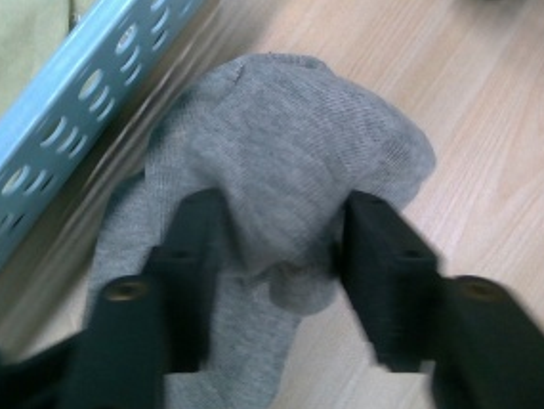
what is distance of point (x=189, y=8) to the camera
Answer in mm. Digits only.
141
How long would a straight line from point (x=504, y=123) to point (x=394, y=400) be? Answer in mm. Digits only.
132
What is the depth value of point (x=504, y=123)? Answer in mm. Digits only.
194
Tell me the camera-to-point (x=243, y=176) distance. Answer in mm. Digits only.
99
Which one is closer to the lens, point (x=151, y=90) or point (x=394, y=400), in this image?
point (x=151, y=90)
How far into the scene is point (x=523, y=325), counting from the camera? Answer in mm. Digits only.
66
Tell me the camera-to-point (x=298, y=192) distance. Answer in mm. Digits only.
98
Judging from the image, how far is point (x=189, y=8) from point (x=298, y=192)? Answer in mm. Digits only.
85
